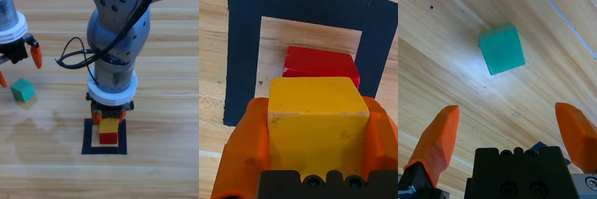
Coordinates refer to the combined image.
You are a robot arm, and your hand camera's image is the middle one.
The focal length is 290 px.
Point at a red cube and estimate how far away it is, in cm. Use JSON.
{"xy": [321, 66], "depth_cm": 15.6}
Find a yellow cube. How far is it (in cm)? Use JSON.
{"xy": [318, 115], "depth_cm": 11.9}
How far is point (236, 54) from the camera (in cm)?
18.7
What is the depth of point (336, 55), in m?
0.179
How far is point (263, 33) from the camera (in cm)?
18.0
